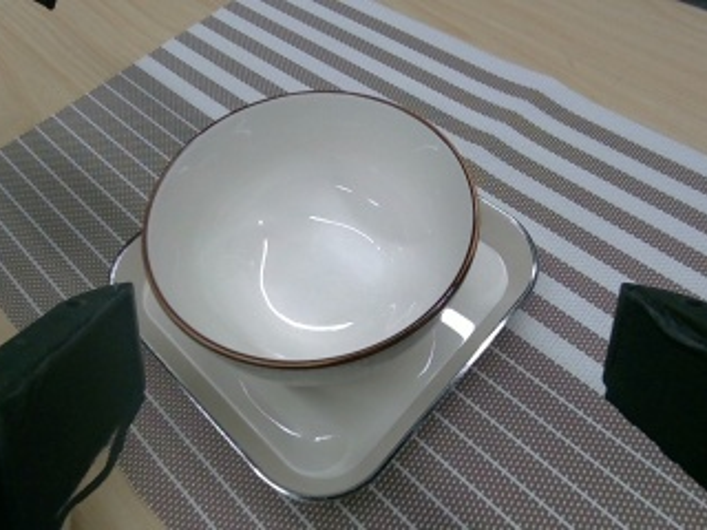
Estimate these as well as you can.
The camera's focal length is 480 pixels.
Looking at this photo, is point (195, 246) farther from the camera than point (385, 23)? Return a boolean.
False
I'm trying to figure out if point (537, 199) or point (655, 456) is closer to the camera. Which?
point (655, 456)
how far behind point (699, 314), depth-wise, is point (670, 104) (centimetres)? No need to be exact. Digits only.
21
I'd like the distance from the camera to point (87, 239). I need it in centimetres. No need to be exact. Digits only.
24
